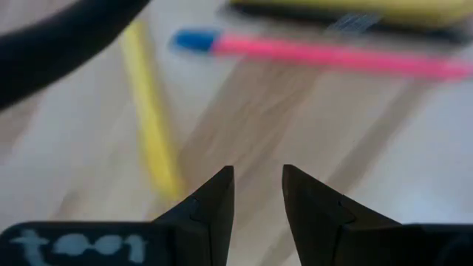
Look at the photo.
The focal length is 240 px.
<question>would 3 centimeters of forward travel leave the gripper short of the pink pen
Write 1 for yes and 0 for no.</question>
<answer>1</answer>
<question>left or right of the gripper, the yellow pencil?</question>
<answer>Left</answer>
<question>How far past the fingertips, in the pointing direction, is the yellow pencil (centimetres)?</question>
<answer>Roughly 4.3 centimeters</answer>
<question>Which way must you shift to be aligned with the pink pen: left or right?</question>
<answer>Right</answer>
<question>How far do you have to raise or lower the gripper, in its own frame, to point straight at the pink pen (centimetres)?</question>
<answer>Up 5.4 centimeters</answer>
